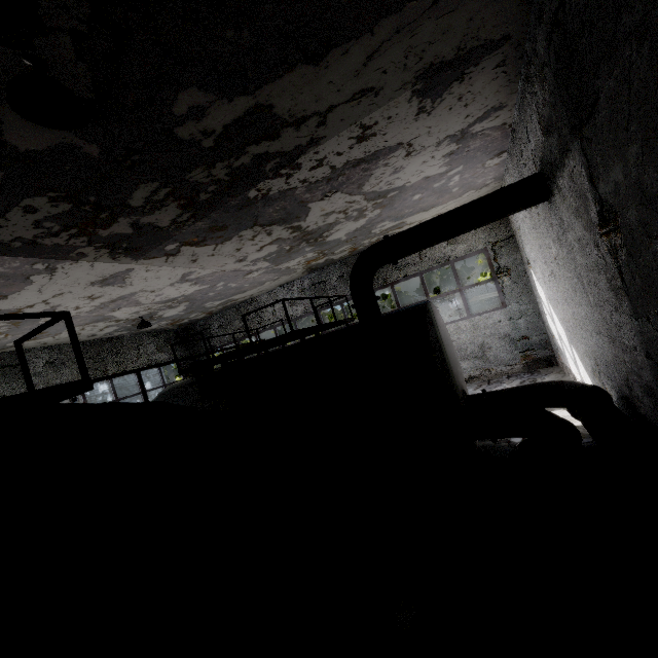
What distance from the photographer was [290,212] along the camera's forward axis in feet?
27.0

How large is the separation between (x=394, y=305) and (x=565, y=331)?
40.6 metres

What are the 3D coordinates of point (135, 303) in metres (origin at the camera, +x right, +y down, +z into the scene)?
(-6.99, -0.91, 11.87)

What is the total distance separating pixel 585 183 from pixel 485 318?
9.30 m

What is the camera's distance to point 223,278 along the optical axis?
12203 millimetres

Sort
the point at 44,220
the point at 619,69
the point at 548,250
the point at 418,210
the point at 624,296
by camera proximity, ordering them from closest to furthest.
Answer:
the point at 619,69 → the point at 624,296 → the point at 44,220 → the point at 548,250 → the point at 418,210

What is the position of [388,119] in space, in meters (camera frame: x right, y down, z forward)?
(1.02, -3.62, 5.69)

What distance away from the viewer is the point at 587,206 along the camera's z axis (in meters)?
4.63

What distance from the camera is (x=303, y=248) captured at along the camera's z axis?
1169cm

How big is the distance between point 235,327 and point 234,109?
1504 cm

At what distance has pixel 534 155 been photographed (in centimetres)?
643

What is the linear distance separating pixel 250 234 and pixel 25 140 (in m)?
5.25

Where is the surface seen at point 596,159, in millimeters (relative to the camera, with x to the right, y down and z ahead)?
(3175, -2005, 3900)

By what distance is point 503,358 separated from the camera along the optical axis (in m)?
13.1

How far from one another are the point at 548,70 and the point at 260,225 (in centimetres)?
627

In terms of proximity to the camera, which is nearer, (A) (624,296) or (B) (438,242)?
(A) (624,296)

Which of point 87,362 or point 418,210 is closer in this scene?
point 418,210

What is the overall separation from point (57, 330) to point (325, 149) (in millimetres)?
12105

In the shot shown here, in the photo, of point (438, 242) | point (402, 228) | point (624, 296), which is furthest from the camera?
point (402, 228)

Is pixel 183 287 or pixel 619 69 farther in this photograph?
pixel 183 287

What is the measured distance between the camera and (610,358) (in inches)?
232

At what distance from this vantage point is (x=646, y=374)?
4543mm

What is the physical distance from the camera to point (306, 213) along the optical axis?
8641mm
